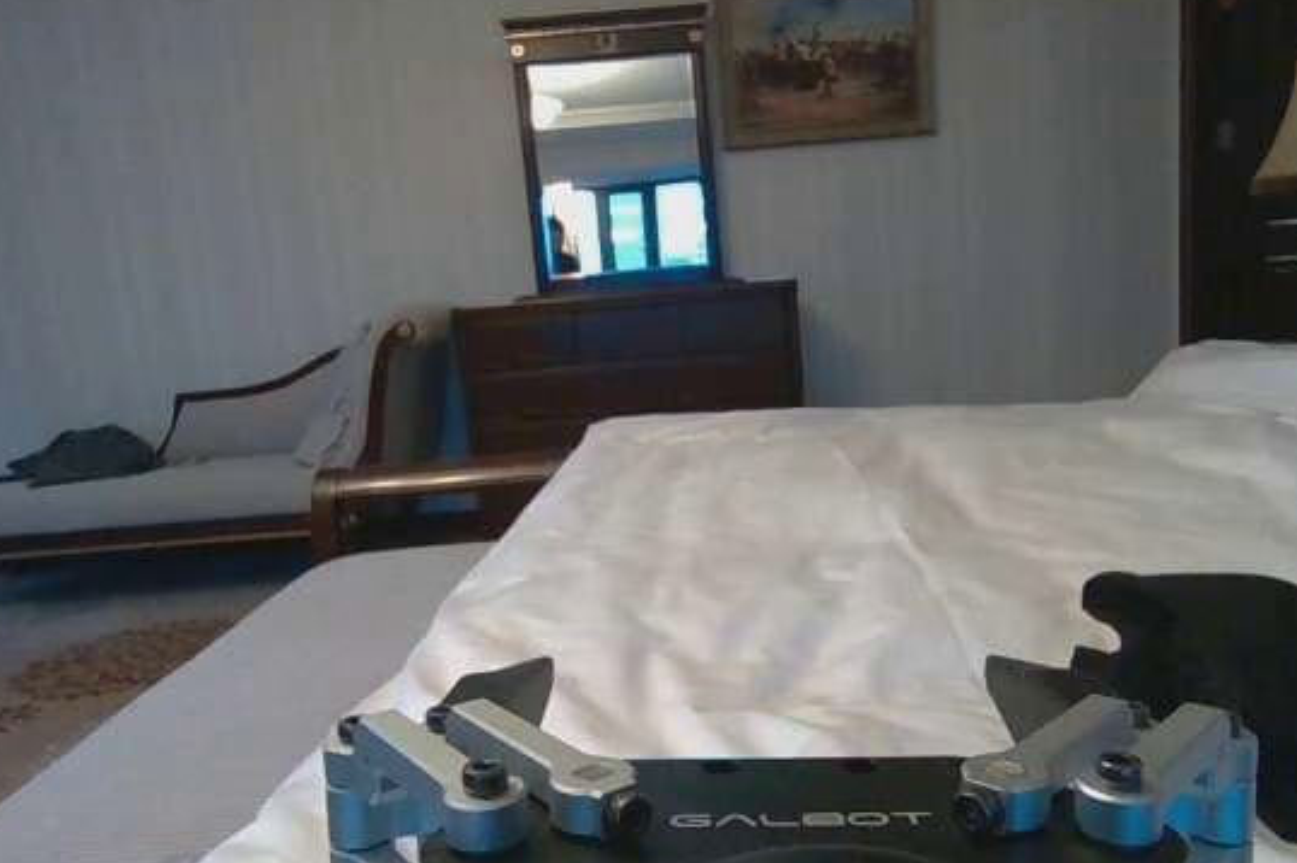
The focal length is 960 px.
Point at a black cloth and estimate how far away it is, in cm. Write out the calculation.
Location: (107, 451)
Endpoints: (8, 464), (147, 446)
Apparent size = √((147 - 8)² + (464 - 446)²) = 140 px
Physical size ≈ 49.7 cm
Depth = focal length × physical size / apparent size = 960 × 49.7 / 140 = 340.8 cm
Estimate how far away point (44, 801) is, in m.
0.889
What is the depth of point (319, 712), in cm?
102.2
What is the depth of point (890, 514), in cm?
91.3
